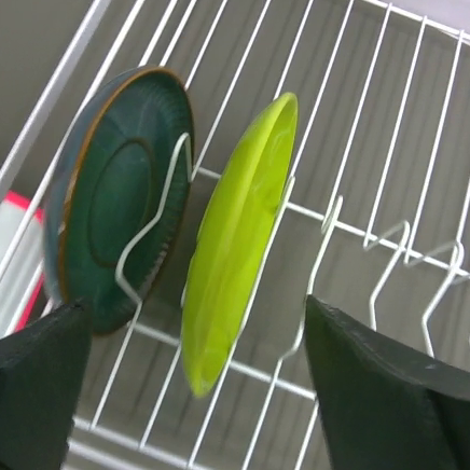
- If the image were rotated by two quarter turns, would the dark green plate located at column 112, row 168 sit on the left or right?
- Right
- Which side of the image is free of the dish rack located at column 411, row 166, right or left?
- Left
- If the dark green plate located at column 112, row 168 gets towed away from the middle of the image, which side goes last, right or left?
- Right
